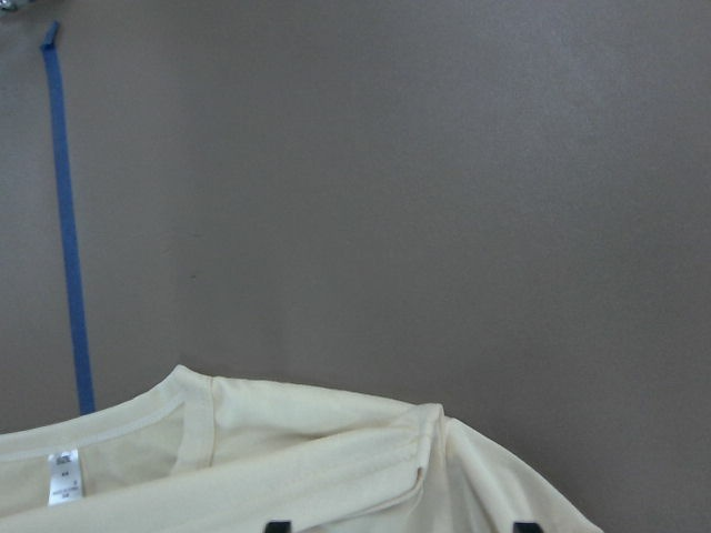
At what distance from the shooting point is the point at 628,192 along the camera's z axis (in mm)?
219

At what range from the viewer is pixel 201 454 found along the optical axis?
25.4cm

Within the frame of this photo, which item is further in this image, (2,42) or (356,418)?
(2,42)

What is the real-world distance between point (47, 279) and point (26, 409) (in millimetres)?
73

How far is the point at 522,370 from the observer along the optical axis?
222 mm

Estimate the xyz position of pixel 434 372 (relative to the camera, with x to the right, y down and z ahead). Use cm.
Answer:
(3.5, 4.8, 23.1)

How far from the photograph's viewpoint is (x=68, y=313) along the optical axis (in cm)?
28.6

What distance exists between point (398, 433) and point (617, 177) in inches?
5.80

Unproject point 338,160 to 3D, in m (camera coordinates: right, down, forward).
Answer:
(-0.009, -0.052, 0.255)

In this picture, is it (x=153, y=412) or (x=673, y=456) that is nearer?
(x=673, y=456)

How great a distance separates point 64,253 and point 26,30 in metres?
0.147

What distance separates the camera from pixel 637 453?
0.207 meters

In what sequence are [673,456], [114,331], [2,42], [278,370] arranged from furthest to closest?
[2,42] → [114,331] → [278,370] → [673,456]

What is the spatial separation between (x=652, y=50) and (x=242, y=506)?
0.914 feet

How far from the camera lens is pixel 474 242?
233 millimetres

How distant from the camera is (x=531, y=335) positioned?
222mm

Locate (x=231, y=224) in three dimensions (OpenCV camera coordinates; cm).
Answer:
(-6.5, -2.1, 26.7)

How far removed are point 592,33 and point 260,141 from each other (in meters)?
0.165

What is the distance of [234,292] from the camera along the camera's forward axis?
262 mm

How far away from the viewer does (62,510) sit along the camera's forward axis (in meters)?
0.269

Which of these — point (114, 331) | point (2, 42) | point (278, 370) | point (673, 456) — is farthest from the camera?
point (2, 42)

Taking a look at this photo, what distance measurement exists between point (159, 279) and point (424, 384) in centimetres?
15.0

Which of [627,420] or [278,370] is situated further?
[278,370]
